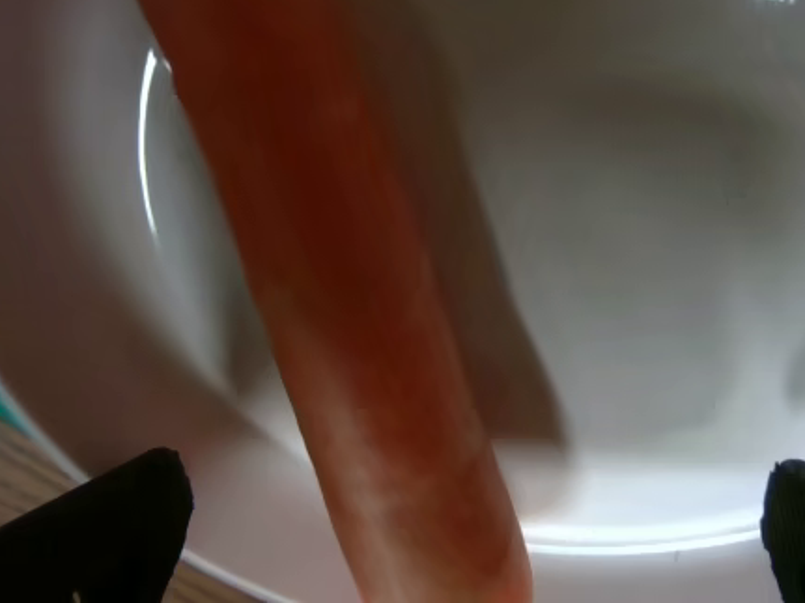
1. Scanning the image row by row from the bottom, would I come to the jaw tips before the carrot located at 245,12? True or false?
True
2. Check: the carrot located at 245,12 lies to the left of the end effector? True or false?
True
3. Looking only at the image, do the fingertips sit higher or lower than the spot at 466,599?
Higher
